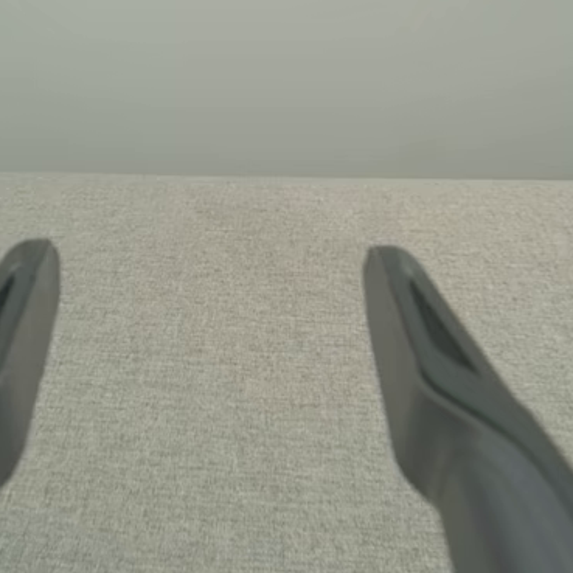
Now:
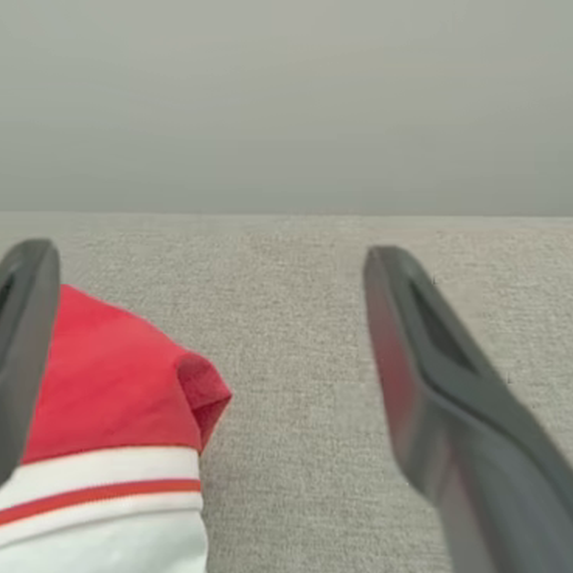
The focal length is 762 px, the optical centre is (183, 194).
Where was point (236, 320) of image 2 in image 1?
[177, 289]
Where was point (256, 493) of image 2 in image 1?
[189, 468]
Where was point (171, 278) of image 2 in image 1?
[113, 245]
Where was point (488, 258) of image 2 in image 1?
[431, 224]
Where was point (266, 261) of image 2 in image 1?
[210, 226]
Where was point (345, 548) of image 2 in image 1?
[274, 524]
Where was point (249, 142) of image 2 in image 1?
[200, 98]
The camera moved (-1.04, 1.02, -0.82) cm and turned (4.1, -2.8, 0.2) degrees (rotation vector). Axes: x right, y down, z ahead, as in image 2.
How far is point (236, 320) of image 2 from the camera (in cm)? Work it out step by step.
Match in image 1: (177, 289)
Lens distortion: small
Without the rotation = (177, 289) rotated by (-4.1, 2.8, -0.2) degrees = (215, 345)
Shift in y = 345 − 320 = 25 px
Pixels from centre = 345 − 194 = 151 px
Depth = (focal length × move down − pixels from centre × move ahead) ÷ shift = (762 × 1.02 − 151 × (-0.82)) ÷ 25 = (777.24 − (-123.82)) ÷ 25 = 901.06 ÷ 25 = 36.0 cm
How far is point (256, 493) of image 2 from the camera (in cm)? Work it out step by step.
Match in image 1: (189, 468)
Lens distortion: small
Without the rotation = (189, 468) rotated by (-4.1, 2.8, -0.2) degrees = (228, 532)
Shift in y = 532 − 493 = 39 px
Pixels from centre = 532 − 194 = 338 px
Depth = (focal length × move down − pixels from centre × move ahead) ÷ shift = (762 × 1.02 − 338 × (-0.82)) ÷ 39 = (777.24 − (-277.16)) ÷ 39 = 1054.4 ÷ 39 = 27.0 cm
